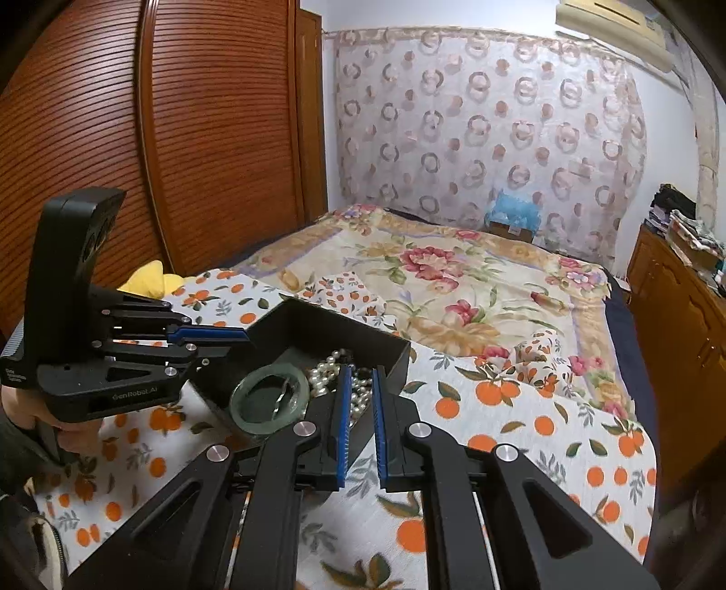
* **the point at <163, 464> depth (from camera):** 17.1 centimeters
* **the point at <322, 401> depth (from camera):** 9.9 centimeters
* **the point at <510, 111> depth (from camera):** 128.9 centimeters
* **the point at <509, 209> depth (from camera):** 161.1 centimeters
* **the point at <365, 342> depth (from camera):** 23.4 centimeters
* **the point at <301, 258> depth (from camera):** 98.4 centimeters
